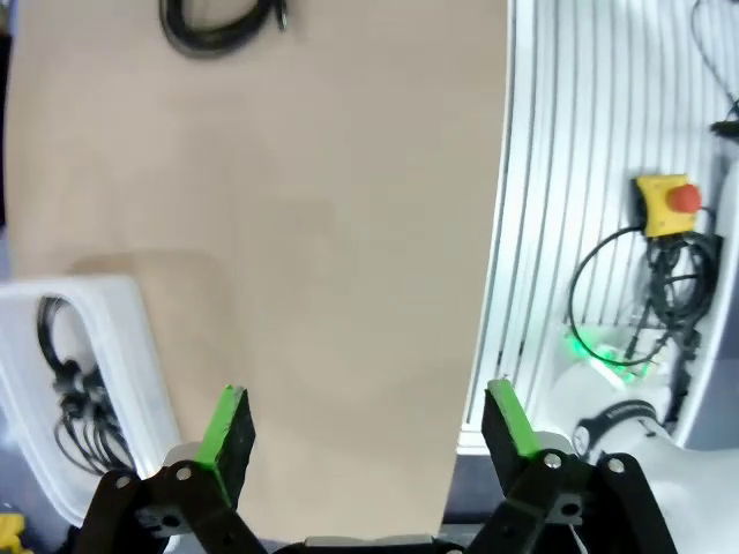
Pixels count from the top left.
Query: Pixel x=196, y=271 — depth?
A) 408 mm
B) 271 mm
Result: A) 408 mm
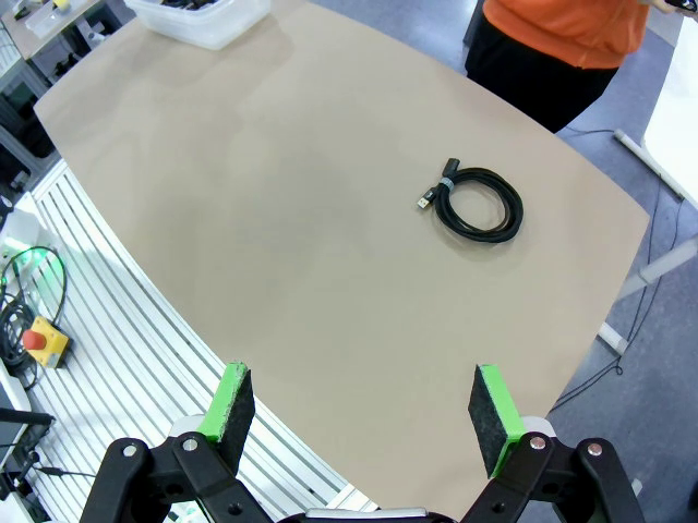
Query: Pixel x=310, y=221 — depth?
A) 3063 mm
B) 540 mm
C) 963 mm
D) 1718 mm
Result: B) 540 mm
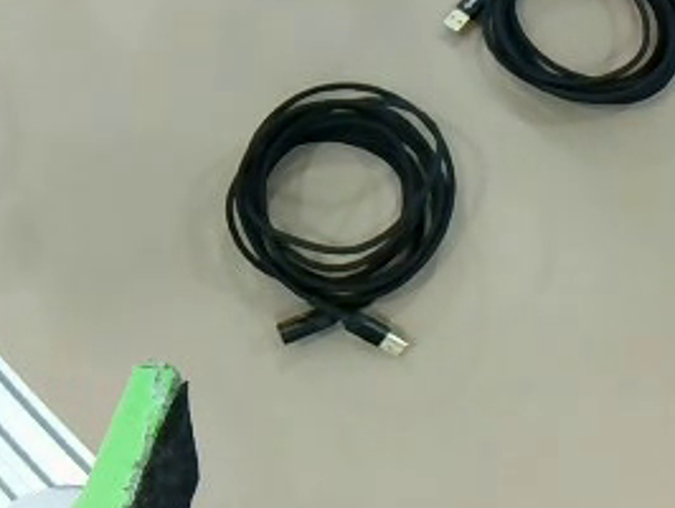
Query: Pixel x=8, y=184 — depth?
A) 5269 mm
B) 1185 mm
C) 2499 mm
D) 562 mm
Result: D) 562 mm
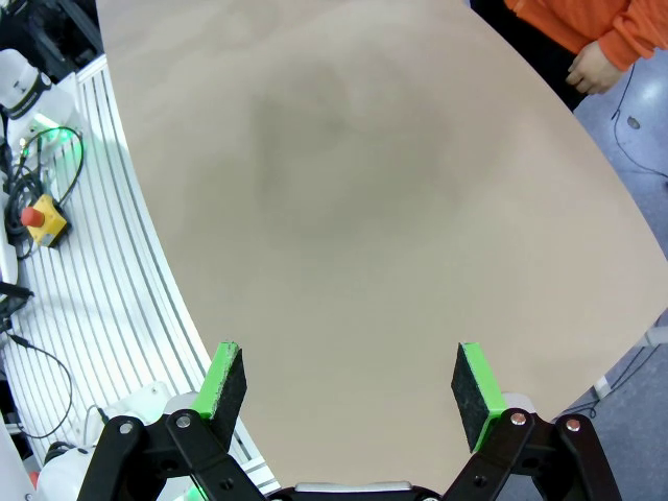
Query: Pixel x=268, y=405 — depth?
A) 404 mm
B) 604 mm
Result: A) 404 mm
